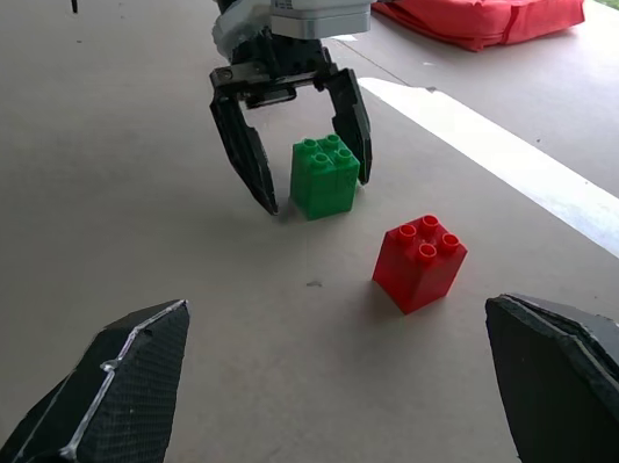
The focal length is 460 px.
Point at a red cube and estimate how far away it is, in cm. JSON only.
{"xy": [420, 257], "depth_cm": 21.9}
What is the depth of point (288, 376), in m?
0.214
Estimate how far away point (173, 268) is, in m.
0.251
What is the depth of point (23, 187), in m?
0.287
